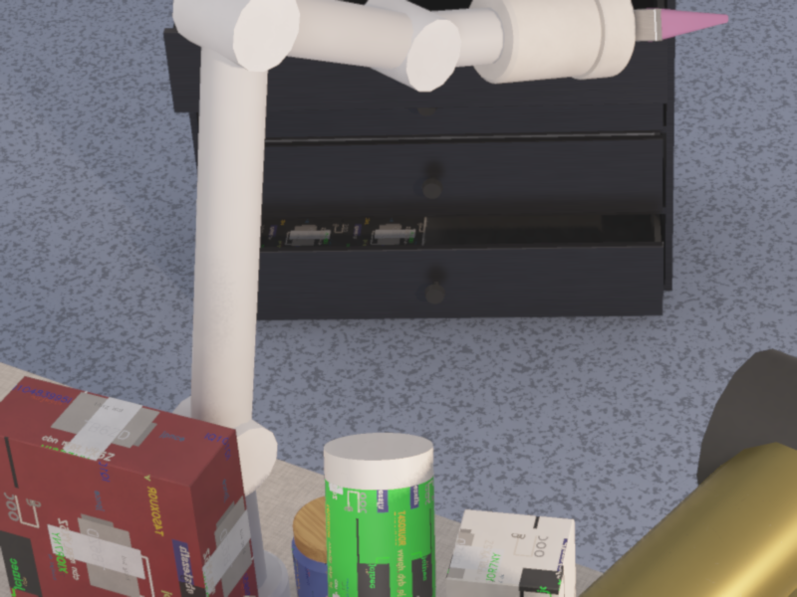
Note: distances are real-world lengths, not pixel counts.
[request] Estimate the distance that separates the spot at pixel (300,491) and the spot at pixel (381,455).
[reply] 1.9 ft
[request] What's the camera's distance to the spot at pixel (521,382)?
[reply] 9.6 ft
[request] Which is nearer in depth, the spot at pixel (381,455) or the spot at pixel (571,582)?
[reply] the spot at pixel (381,455)
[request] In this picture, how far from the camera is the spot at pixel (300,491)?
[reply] 5.6 ft
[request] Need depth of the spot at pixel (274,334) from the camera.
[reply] 10.0 ft
